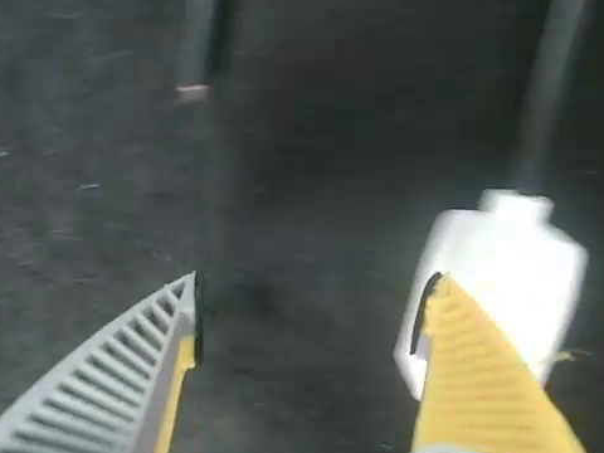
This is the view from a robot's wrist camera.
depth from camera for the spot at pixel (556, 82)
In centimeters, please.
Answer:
The z-distance from the camera to the spot at pixel (556, 82) is 14 centimeters.
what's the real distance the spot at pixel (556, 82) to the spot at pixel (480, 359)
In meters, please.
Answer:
A string stretched from the spot at pixel (556, 82) to the spot at pixel (480, 359) would measure 0.08 meters.
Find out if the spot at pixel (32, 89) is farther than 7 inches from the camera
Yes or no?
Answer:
no
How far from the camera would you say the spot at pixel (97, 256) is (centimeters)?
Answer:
The distance from the camera to the spot at pixel (97, 256) is 15 centimeters.
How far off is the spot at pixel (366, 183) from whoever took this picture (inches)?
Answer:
The spot at pixel (366, 183) lies at roughly 6 inches from the camera.
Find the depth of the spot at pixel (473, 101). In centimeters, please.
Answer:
Measured from the camera, the spot at pixel (473, 101) is 14 centimeters away.
